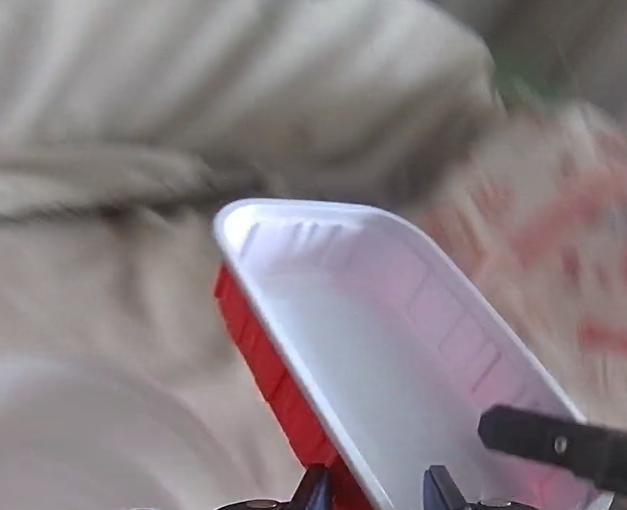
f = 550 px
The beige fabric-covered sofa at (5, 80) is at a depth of 39.9 centimetres.
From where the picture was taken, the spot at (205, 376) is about 36.4 centimetres away.
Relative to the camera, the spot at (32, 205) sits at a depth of 40.1 centimetres.
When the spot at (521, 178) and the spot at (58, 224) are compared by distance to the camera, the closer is the spot at (58, 224).
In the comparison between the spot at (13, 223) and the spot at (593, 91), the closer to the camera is the spot at (13, 223).
